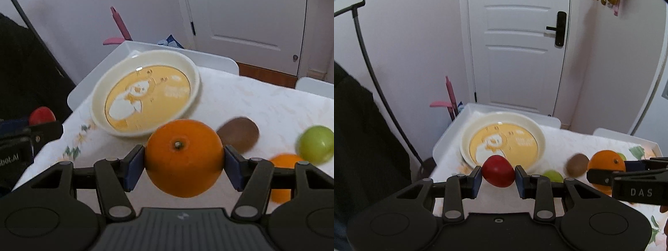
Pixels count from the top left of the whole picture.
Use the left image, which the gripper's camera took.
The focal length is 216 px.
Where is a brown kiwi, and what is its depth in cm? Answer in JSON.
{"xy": [240, 134], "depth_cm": 26.4}
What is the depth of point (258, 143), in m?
0.282
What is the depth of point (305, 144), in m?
0.229
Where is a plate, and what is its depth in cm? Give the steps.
Position in the image: (99, 97)
Edges: (93, 120), (194, 64)
Apparent size = sqrt((194 - 93)^2 + (120 - 64)^2) = 115 px
Actual size: about 19.6 cm
Depth = focal length * actual size / apparent size = 216 * 19.6 / 115 = 36.8 cm
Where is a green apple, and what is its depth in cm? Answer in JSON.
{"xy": [317, 143], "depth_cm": 21.5}
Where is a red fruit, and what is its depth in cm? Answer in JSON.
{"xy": [42, 116], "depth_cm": 17.5}
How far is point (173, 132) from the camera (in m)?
0.131
